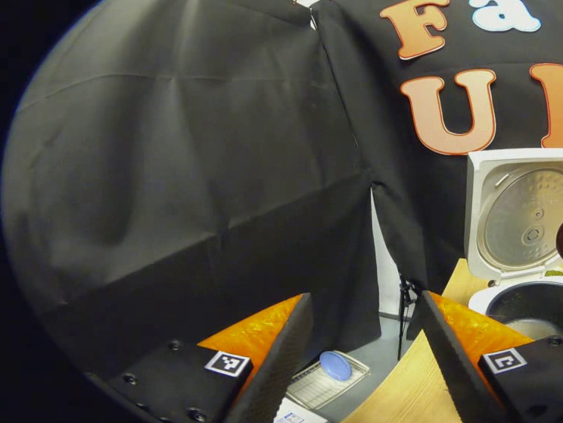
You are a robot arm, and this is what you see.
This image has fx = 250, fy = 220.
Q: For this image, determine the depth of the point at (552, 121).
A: 28.0cm
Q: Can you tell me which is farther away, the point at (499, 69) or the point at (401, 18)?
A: The point at (401, 18)
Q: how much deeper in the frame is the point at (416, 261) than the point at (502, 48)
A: 64.1cm
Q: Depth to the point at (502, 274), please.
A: 26.5cm
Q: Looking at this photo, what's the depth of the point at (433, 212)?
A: 79.5cm
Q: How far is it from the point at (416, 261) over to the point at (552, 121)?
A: 87.3cm
